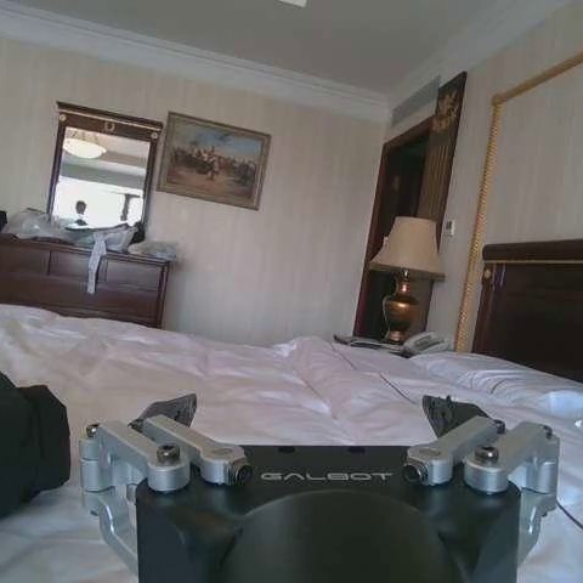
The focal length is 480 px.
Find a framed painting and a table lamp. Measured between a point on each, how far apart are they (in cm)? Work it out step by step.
Framed painting: at (215, 160), depth ≈ 376.7 cm
Table lamp: at (407, 254), depth ≈ 260.9 cm
Offset across the image ≈ 148.9 cm
Depth offset = 376.7 - 260.9 = 115.8 cm
Distance = sqrt(offset across the image^2 + depth offset^2) = sqrt(148.9^2 + 115.8^2) = 188.6 cm
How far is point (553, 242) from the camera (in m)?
1.88
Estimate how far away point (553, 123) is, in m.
2.08
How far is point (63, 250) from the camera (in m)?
3.13
